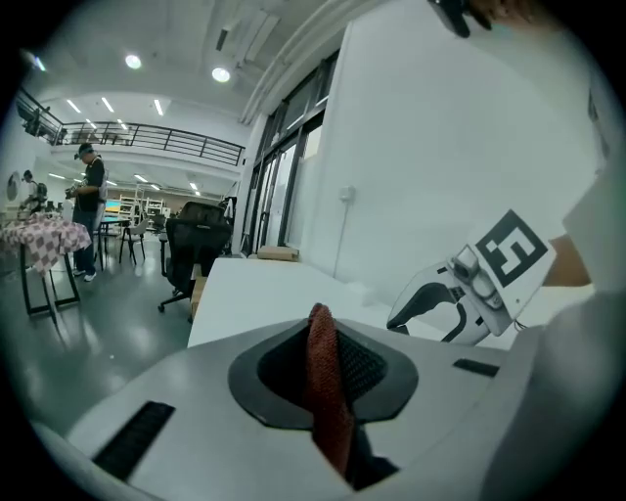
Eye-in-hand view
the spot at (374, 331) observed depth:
81 mm
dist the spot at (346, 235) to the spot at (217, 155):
4835 mm
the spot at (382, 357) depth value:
51 mm
